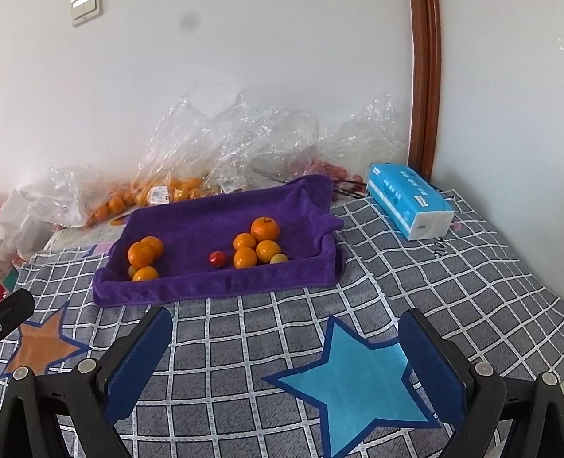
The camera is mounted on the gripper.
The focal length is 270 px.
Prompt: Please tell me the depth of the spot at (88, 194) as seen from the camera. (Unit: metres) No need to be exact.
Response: It's 0.46 m away.

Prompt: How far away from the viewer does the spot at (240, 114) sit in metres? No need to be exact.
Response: The camera is 0.54 m from the spot at (240, 114).

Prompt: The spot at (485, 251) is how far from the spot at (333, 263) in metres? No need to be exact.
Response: Roughly 0.26 m in a straight line.

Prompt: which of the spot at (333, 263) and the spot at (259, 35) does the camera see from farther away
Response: The spot at (259, 35), I'd say.

